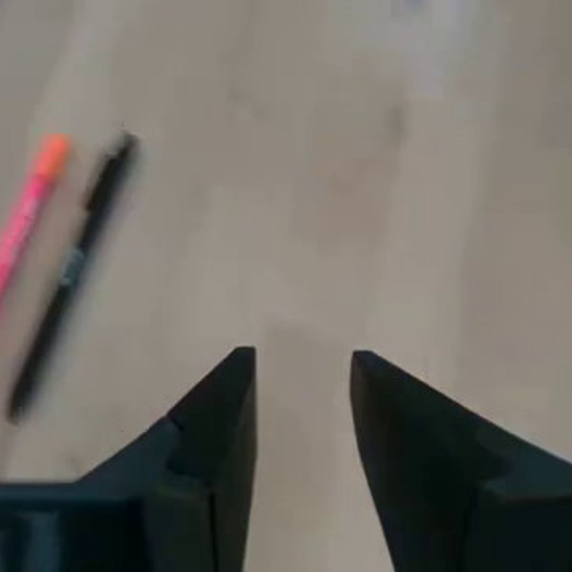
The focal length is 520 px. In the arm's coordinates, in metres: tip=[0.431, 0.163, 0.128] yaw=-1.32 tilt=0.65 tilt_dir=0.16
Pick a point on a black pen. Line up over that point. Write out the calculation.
Black pen: pixel (108, 183)
Where the gripper would land: (253, 409)
Gap right in the image ≈ -0.071 m
Gap up in the image ≈ 0.108 m
Image right, in the arm's axes = (cos(yaw), sin(yaw)) = (cos(-1.32), sin(-1.32)) = (0.248, -0.969)
Image up, in the arm's axes = (-sin(yaw), cos(yaw)) = (0.969, 0.248)
Move = gap right × image right + gap up × image up = -0.071 × (0.248, -0.969) + 0.108 × (0.969, 0.248) = (0.087, 0.096) m
Target = tip + move = (0.431, 0.163) + (0.087, 0.096) = (0.518, 0.259) m
Length of the move = √(0.087² + 0.096²) = 0.130 m
Lined up before moving (within 0.02 m)? 0.130 ≥ 0.02, so no
